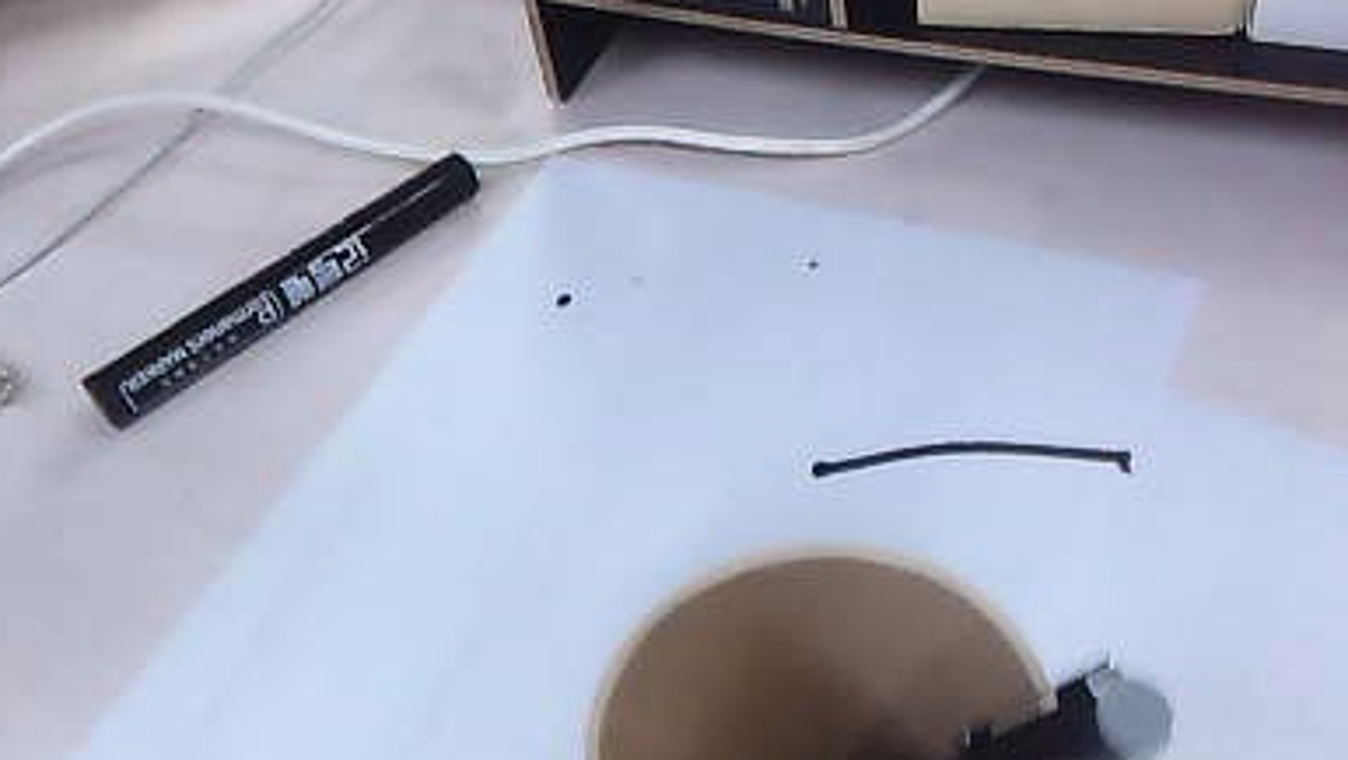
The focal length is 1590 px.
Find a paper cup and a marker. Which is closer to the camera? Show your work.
Paper cup: pixel (800, 681), depth: about 29.9 cm
Marker: pixel (281, 292), depth: about 48.7 cm
Comparison: 29.9 < 48.7
Closer to the camera: paper cup
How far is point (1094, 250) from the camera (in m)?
0.452
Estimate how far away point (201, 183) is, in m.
0.554
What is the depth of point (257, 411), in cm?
47.1
